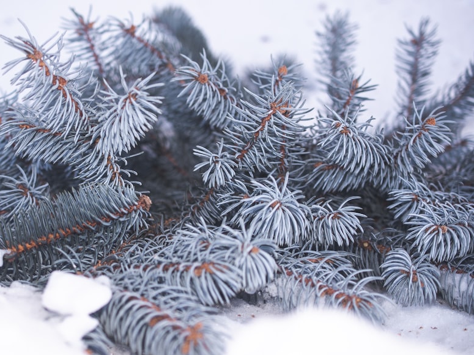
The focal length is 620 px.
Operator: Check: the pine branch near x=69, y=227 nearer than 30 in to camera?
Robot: Yes.
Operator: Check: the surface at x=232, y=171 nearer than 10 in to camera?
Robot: No.
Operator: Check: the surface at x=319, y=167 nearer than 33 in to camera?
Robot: Yes.
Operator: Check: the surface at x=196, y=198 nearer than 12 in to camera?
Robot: No.
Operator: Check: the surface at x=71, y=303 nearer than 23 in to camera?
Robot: Yes.
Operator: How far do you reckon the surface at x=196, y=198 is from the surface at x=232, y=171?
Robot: 0.055 m.
